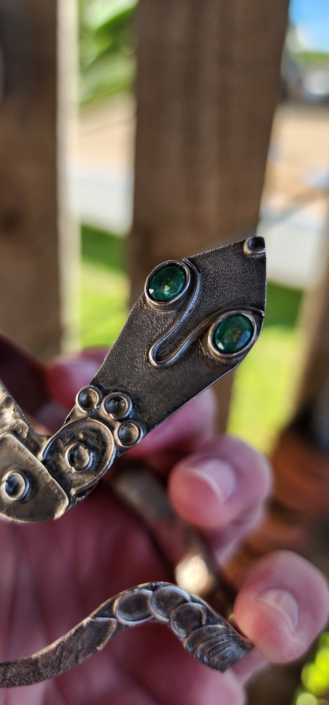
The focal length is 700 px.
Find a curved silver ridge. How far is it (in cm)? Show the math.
Pixel: (176, 325)
Opposite edges: (156, 366), (199, 272)
Apparent size = √((199 - 156)² + (366 - 272)²) = 103 px
Physical size ≈ 1.6 cm
Depth = focal length · physical size / apparent size = 700 · 1.6 / 103 = 10.9 cm
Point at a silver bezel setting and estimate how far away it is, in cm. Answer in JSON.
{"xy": [176, 298], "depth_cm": 10.9}
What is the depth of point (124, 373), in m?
0.112
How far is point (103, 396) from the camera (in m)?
0.112
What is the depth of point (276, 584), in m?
0.135
